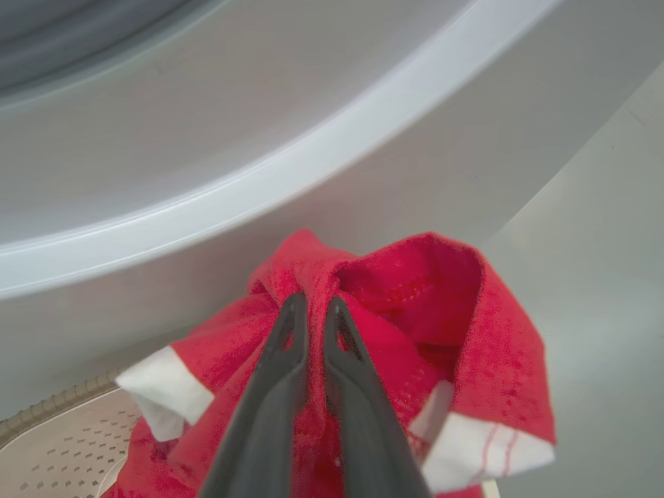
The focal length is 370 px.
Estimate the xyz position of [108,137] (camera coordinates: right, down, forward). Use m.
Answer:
(-0.080, -0.039, 0.130)

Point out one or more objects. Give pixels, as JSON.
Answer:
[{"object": "clothes", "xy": [478, 335]}]

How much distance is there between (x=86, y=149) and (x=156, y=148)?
0.024 metres

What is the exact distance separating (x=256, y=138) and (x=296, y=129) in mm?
16

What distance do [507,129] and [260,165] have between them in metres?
0.122

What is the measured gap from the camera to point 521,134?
0.196 metres

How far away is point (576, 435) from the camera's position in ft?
1.348

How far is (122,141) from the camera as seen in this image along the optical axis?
13.3 cm

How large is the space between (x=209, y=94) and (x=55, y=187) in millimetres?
72

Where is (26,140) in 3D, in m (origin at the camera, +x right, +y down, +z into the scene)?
(-0.103, -0.037, 0.121)

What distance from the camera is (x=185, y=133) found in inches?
5.45

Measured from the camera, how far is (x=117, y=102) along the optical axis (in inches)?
4.80

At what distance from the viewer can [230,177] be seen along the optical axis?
0.164 metres

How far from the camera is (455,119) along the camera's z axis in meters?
0.167

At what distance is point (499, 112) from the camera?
0.569 feet
